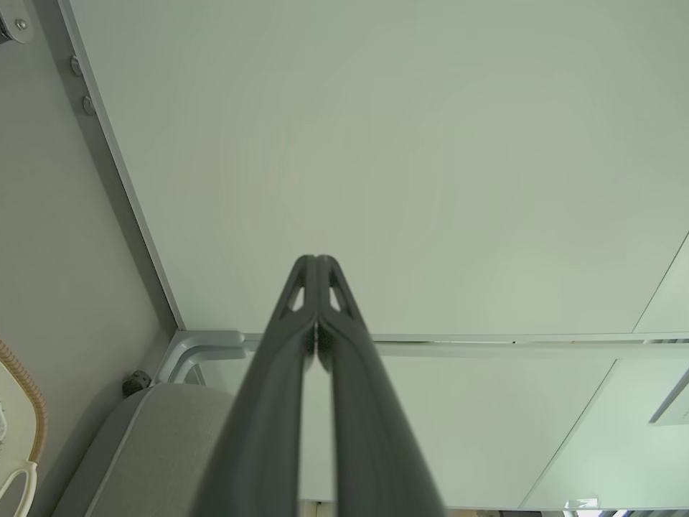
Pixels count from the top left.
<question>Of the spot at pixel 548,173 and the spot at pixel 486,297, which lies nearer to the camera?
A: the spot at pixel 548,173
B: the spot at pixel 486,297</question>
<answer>A</answer>
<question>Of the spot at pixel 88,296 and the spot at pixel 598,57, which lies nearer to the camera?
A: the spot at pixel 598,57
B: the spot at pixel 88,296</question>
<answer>A</answer>
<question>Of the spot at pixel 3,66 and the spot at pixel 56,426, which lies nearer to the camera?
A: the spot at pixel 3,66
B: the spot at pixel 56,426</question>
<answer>A</answer>
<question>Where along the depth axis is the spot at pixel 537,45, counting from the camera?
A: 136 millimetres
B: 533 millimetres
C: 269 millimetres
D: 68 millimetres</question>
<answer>B</answer>
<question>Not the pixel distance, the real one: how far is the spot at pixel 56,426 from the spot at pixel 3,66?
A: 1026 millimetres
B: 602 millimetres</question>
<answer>B</answer>
